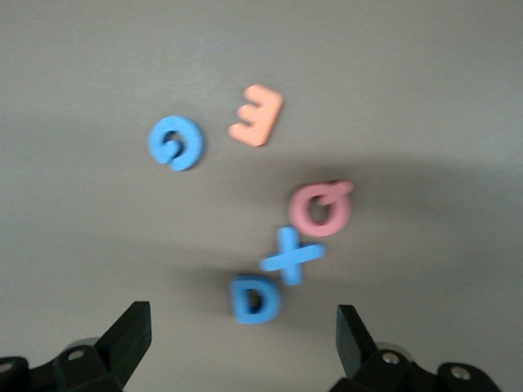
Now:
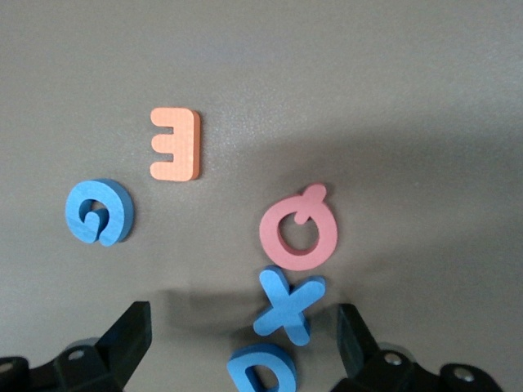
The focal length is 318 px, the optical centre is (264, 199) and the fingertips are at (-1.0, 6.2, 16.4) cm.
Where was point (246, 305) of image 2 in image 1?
[260, 246]
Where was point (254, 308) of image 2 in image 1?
[265, 250]
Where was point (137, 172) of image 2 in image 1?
[217, 124]
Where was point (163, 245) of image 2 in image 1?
[216, 185]
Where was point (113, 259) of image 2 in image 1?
[172, 181]
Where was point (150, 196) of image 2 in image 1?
[221, 145]
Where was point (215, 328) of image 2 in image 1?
[231, 256]
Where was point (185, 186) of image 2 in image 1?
[249, 148]
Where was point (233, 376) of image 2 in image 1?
[232, 291]
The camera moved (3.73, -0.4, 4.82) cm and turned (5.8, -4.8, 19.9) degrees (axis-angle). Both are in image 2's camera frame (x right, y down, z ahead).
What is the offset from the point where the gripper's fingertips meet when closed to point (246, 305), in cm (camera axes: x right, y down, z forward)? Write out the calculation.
Match in image 1: (260, 246)
Lens distortion: small
Corrected for the turn = (260, 246) rotated by (-5.8, 4.8, -19.9) degrees = (309, 273)
Disparity in x = 309 - 246 = 63 px
Pixels from centre = 309 - 264 = 45 px
Depth = (focal length * move right - pixels from centre * move ahead) / disparity = (318 * 3.73 - 45 * 4.82) / 63 = (1186.14 - 216.9) / 63 = 969.24 / 63 = 15.4 cm
Right of the camera = (x - centre x) * depth / focal length = (246 - 264) * 15.4 / 318 = -0.9 cm
Down from the camera = (y - centre y) * depth / focal length = (305 - 199) * 15.4 / 318 = 5.1 cm
From the fingertips = (right, down, depth) - fingertips = (-0.9, 5.1, 15.4) - (-1.0, 6.2, 16.4) = (0.1, -1.1, -1.0) cm
Between the fingers? maybe
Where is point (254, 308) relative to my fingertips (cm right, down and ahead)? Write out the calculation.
Match in image 1: (265, 250)
Lens distortion: small
Corrected for the turn = (265, 250) rotated by (-5.8, 4.8, -19.9) degrees = (315, 275)
Disparity in x = 315 - 254 = 61 px
Pixels from centre = 315 - 264 = 51 px
Depth = (focal length * move right - pixels from centre * move ahead) / disparity = (318 * 3.73 - 51 * 4.82) / 61 = (1186.14 - 245.82) / 61 = 940.32 / 61 = 15.4 cm
Right of the camera = (x - centre x) * depth / focal length = (254 - 264) * 15.4 / 318 = -0.5 cm
Down from the camera = (y - centre y) * depth / focal length = (308 - 199) * 15.4 / 318 = 5.3 cm
From the fingertips = (right, down, depth) - fingertips = (-0.5, 5.3, 15.4) - (-1.0, 6.2, 16.4) = (0.5, -0.9, -1.0) cm
Between the fingers? yes
